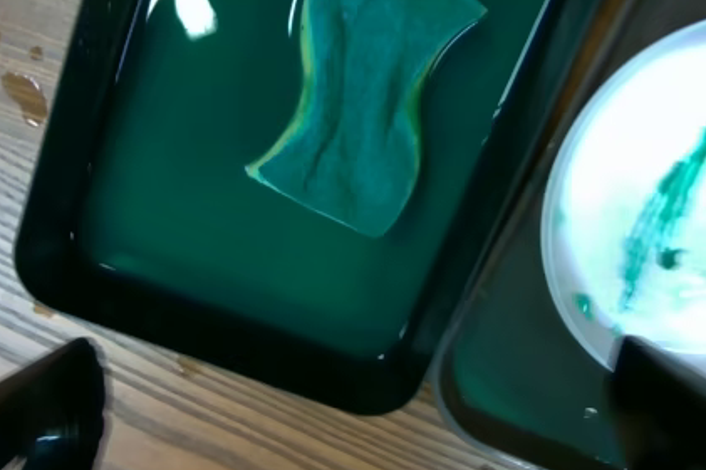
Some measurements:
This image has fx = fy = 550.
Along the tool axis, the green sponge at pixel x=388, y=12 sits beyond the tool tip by 15.2 cm.
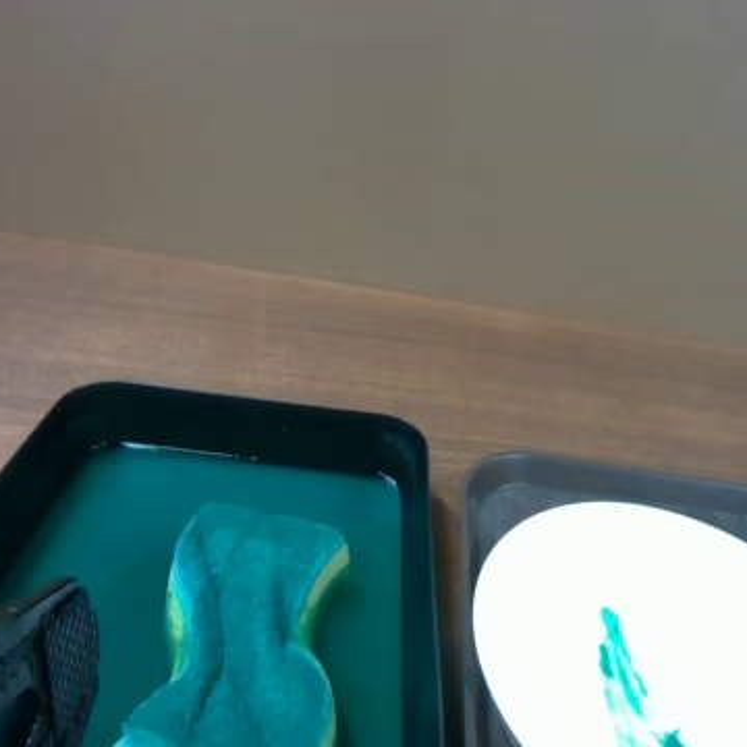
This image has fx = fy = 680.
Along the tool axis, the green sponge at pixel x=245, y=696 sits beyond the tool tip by 8.4 cm.
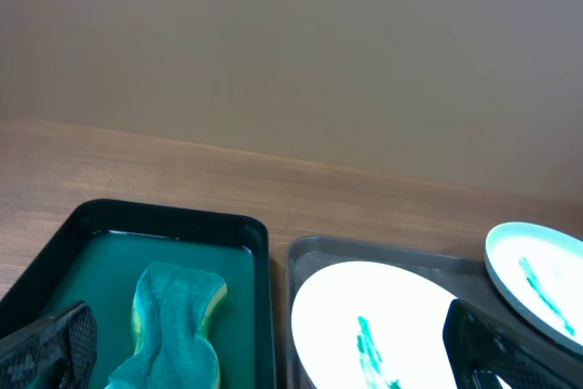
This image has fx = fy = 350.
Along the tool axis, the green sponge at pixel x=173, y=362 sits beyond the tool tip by 8.4 cm.
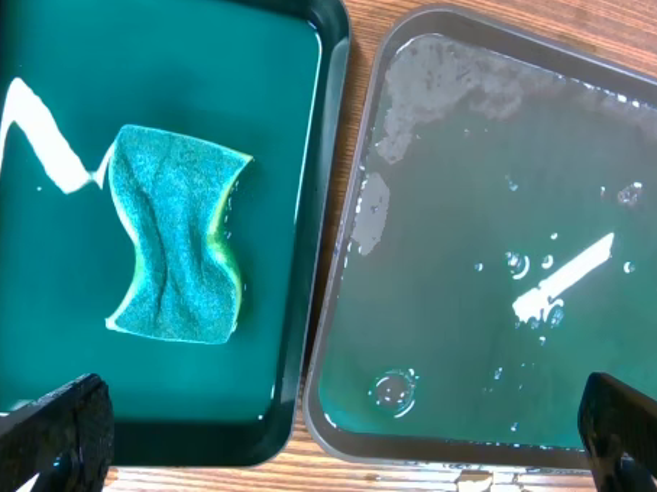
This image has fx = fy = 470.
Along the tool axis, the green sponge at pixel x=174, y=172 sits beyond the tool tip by 16.1 cm.
